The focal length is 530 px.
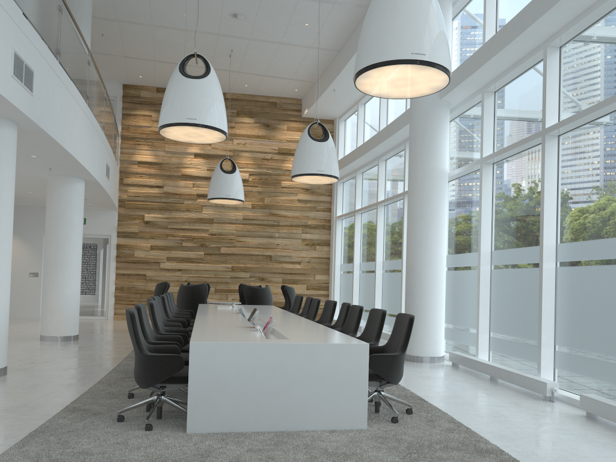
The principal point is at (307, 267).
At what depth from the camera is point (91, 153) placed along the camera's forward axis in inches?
380

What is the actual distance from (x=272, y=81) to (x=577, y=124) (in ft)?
33.1

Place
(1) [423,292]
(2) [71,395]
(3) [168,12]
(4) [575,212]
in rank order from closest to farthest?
(2) [71,395], (4) [575,212], (1) [423,292], (3) [168,12]

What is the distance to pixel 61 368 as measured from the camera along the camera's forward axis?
23.3 ft

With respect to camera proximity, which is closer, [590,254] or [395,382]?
[395,382]

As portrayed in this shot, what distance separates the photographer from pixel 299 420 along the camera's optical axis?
4430 mm

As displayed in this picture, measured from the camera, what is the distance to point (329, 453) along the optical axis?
3.86 meters

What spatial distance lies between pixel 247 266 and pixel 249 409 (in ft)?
37.2

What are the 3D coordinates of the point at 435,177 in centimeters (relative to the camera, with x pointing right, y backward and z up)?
(208, -867, 147)

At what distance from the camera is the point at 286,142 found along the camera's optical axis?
15820 millimetres

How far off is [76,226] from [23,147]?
2443mm

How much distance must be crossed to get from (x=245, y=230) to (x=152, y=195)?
2.81 m

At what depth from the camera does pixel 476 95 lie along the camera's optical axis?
8.30 m

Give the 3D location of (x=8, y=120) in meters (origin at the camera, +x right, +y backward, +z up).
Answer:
(-3.61, -6.42, 1.78)

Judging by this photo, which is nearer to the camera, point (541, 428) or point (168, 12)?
point (541, 428)

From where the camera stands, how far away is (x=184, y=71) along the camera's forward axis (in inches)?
263

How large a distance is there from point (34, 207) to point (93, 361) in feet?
28.9

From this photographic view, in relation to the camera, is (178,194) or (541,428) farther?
(178,194)

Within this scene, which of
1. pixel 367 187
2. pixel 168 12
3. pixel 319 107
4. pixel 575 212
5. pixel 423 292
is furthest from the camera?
pixel 319 107

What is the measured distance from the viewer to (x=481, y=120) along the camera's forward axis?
8.12 meters

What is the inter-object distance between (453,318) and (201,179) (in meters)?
9.08

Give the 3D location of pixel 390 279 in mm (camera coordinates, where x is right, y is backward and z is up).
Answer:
(1880, -12212, -262)

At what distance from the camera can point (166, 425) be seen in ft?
14.7
